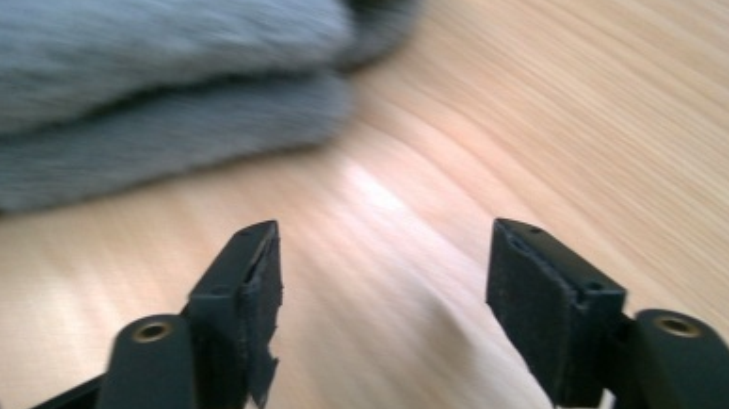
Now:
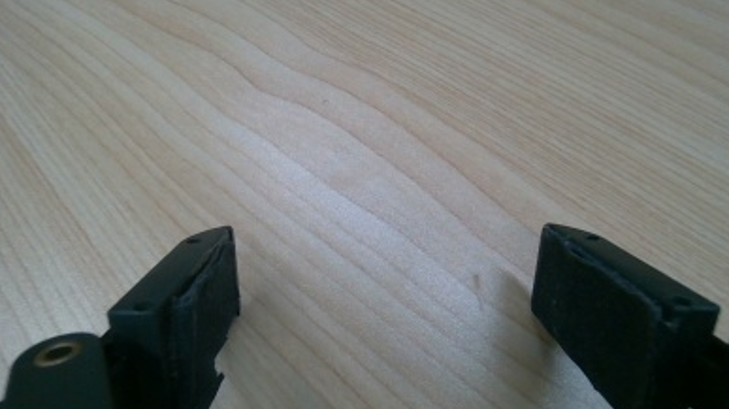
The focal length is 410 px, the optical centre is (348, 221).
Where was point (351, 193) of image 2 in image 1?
[448, 232]
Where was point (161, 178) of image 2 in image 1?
[277, 200]
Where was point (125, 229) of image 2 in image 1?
hidden
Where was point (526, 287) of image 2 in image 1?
hidden
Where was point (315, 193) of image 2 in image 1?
[416, 229]
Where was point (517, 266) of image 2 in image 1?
hidden
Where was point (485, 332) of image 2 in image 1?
hidden
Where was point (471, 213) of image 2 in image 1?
hidden
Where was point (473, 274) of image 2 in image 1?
hidden
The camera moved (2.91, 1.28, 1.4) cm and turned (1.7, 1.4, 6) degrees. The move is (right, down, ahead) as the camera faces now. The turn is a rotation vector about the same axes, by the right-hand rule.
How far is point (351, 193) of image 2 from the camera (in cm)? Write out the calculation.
Match in image 1: (448, 232)
Lens distortion: small
Without the rotation = (448, 232) rotated by (-1.7, -1.4, -6) degrees = (439, 234)
Parallax in x = 439 - 351 = 88 px
Pixels from centre = 439 - 348 = 91 px
Depth = (focal length * move right - pixels from centre * move ahead) / parallax = (410 * 2.91 - 91 * 1.4) / 88 = (1193.1 - 127.4) / 88 = 1065.7 / 88 = 12.1 cm
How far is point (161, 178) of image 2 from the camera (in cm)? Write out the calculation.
Match in image 1: (277, 200)
Lens distortion: small
Without the rotation = (277, 200) rotated by (-1.7, -1.4, -6) degrees = (266, 220)
Parallax in x = 266 - 161 = 105 px
Pixels from centre = 266 - 348 = -82 px
Depth = (focal length * move right - pixels from centre * move ahead) / parallax = (410 * 2.91 - (-82) * 1.4) / 105 = (1193.1 - (-114.8)) / 105 = 1307.9 / 105 = 12.5 cm
